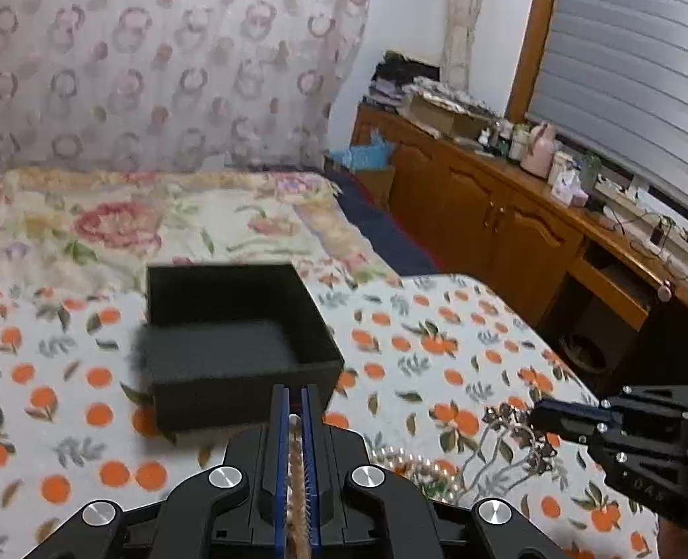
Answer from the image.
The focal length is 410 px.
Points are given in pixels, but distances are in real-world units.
**Question:** For the log: distance between the point at (529,335) and the point at (138,386)?
**Answer:** About 443 mm apart.

**Question:** Tell me the distance from the camera to the point at (457,80).
**Answer:** About 2010 mm from the camera.

**Question:** Which lies at a shorter distance from the camera: the point at (458,10) or the point at (529,335)?
**Answer:** The point at (529,335) is the nearer one.

**Question:** depth check: the point at (480,51) vs the point at (414,298), which is farther
**Answer:** Farther: the point at (480,51)

**Question:** Camera distance of the point at (138,386)?
**Answer:** I'd say 271 mm.

**Question:** Any idea how far the point at (480,51) is from the point at (458,10)?
**Answer:** roughly 259 mm

**Question:** how far is it the point at (597,528) to the point at (414,298)
**Answer:** approx 327 mm

**Question:** What depth would a depth sensor at the camera report for the point at (597,528)?
**Answer:** Estimated at 252 mm.

